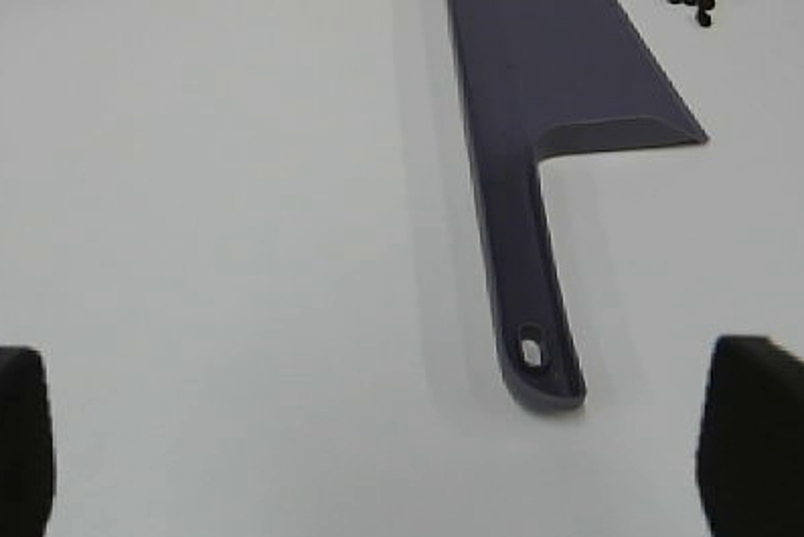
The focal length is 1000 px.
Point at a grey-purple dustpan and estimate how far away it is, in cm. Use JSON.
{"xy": [539, 96], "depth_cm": 50.4}
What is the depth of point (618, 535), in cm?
35.6
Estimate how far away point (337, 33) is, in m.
0.55
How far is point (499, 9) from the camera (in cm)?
55.1
